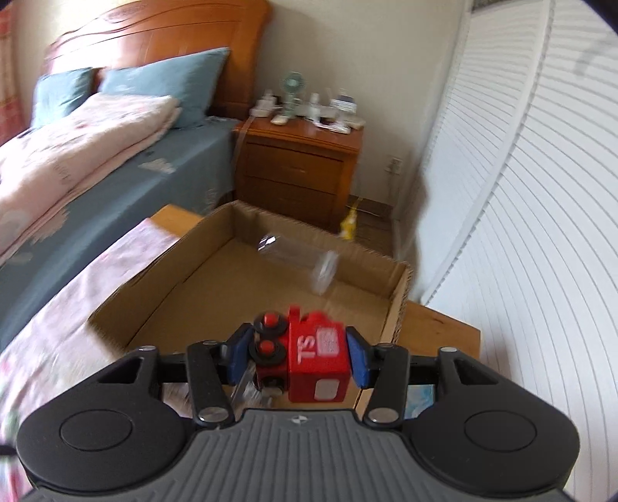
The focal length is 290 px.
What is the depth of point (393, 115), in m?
1.16
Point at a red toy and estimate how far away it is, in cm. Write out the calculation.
Position in the image: (303, 358)
Endpoints: (252, 355), (348, 353)
Size in the image = sqrt((348 - 252)^2 + (355 - 353)^2) = 96 px
Real size ≈ 3.9 cm
Distance = focal length * real size / size in the image = 290 * 3.9 / 96 = 11.8 cm
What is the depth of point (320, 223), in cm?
119.7
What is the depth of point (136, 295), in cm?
26.0
